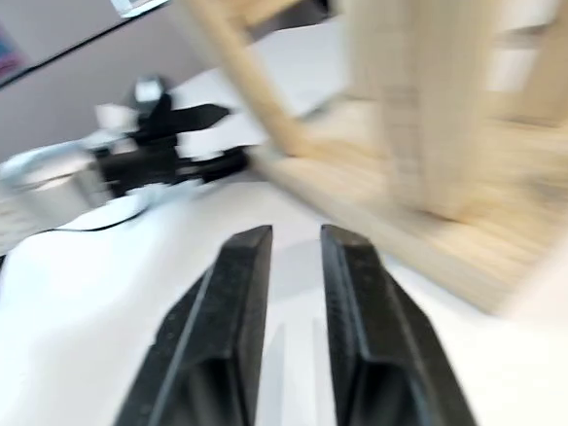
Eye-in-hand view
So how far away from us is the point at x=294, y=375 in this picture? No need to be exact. 14 centimetres
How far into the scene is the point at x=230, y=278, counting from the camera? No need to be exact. 6 centimetres
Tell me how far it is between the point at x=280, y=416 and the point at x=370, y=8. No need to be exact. 17 centimetres
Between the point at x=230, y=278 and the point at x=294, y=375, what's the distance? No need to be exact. 11 centimetres
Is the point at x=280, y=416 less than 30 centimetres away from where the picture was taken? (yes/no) yes
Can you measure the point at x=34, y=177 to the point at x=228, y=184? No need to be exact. 16 centimetres
